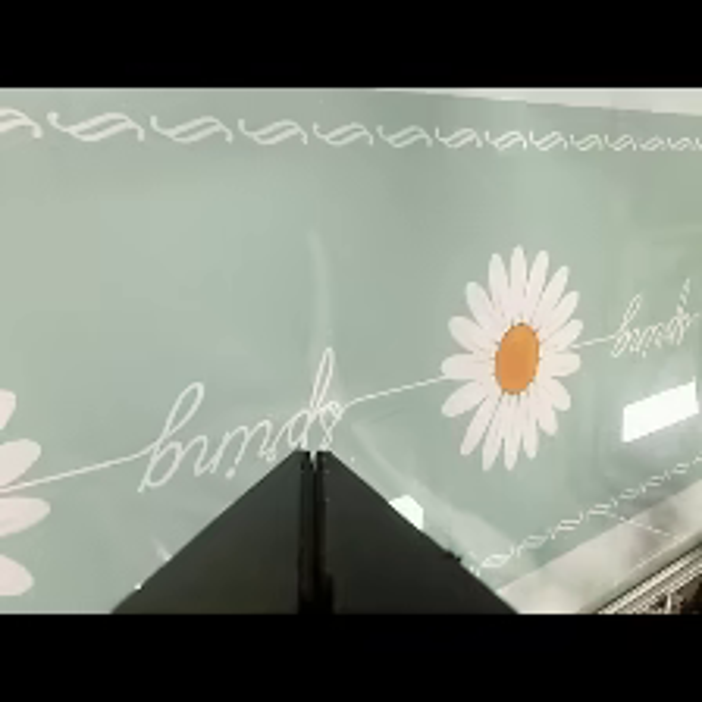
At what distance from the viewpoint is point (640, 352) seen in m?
0.485

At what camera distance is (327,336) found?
319 mm

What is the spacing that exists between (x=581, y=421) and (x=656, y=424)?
9.5cm

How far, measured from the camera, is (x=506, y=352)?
1.302 feet

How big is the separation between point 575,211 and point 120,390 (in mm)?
276

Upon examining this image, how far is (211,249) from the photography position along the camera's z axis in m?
0.279

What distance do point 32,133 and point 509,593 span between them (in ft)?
1.134

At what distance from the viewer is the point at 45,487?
252 mm

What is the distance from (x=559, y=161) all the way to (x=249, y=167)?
0.645 feet

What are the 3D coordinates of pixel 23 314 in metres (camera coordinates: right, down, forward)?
(-0.097, -0.015, 0.240)

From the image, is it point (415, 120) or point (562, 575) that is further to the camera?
point (562, 575)

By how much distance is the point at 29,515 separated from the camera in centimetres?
25.0

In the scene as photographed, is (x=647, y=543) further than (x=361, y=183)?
Yes

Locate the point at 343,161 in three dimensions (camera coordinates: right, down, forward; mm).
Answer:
(7, -83, 311)

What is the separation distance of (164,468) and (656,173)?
0.358 meters

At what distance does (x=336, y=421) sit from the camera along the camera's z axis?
0.330 metres

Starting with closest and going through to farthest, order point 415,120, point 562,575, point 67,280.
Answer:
point 67,280 → point 415,120 → point 562,575

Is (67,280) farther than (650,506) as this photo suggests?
No

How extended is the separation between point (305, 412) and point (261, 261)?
67 millimetres

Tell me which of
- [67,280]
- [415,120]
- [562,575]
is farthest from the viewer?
[562,575]

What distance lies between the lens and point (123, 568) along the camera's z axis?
27.5 centimetres

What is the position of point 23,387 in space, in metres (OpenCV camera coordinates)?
(-0.098, 0.008, 0.243)

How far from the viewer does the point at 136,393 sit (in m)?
0.268
